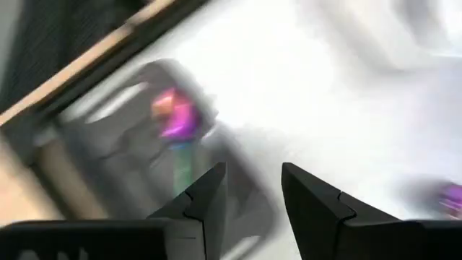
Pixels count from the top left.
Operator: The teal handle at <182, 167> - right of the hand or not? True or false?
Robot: false
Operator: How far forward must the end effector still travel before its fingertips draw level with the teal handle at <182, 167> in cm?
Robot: 17.8
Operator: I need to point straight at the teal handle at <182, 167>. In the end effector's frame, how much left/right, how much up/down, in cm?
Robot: 7.7 left and 9.5 down
